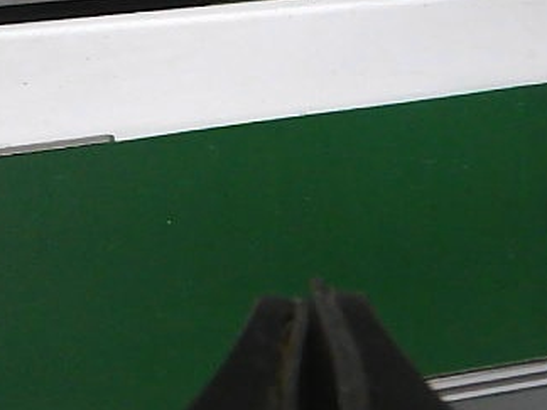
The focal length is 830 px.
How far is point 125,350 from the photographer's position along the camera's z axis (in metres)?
0.34

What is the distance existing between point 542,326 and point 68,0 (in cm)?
39.2

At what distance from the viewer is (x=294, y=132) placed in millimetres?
404

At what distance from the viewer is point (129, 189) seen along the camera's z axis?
38.5 centimetres

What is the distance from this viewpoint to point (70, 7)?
1.876ft

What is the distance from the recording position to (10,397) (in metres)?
0.32

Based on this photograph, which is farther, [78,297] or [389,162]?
[389,162]

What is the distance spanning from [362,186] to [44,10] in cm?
30.1

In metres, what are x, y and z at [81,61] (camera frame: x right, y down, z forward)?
(-0.125, -0.094, 0.542)

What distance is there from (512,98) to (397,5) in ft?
0.59

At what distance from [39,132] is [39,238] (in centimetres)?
15.1

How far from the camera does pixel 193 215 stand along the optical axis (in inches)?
14.78

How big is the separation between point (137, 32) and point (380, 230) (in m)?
0.27

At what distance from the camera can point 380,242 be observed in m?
0.36

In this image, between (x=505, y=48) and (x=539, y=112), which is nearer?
(x=539, y=112)

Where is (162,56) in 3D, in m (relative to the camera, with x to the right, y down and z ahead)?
(-0.073, -0.098, 0.544)

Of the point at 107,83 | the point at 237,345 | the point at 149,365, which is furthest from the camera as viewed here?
the point at 107,83

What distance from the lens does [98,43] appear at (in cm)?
55.3

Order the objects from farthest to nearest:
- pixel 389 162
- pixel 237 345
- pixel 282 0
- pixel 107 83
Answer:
pixel 282 0 → pixel 107 83 → pixel 389 162 → pixel 237 345

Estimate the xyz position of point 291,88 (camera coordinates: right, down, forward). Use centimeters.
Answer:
(1.1, -7.4, 52.2)

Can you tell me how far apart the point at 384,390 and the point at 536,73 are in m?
0.48

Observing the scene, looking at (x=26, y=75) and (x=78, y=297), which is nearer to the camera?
(x=78, y=297)

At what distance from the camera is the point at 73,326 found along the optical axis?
1.122 ft
